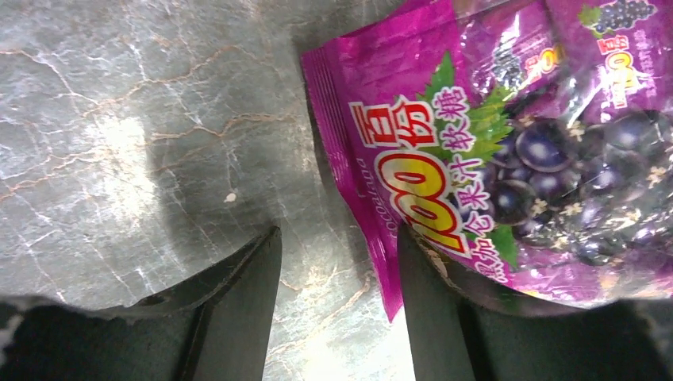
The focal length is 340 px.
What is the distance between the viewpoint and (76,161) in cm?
11.8

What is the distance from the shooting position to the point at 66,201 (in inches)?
4.72

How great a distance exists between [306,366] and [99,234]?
0.11m

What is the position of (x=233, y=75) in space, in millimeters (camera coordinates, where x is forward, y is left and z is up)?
(132, 42, 45)

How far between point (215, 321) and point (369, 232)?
9.5 cm

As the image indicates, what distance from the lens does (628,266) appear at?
11.1cm

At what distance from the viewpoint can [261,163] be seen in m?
0.14

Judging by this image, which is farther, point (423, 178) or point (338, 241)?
point (338, 241)

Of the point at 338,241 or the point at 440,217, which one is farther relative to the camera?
the point at 338,241

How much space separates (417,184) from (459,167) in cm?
1.6

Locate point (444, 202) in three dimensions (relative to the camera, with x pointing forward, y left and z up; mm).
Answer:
(120, -36, -4)

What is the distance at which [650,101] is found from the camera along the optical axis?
10.7cm

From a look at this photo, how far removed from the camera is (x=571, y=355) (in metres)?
0.04

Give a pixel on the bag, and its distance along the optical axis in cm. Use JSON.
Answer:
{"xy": [493, 159], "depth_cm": 11.0}

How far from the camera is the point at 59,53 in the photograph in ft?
0.36

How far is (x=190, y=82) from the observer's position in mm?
127

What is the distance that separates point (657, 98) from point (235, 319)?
0.14m
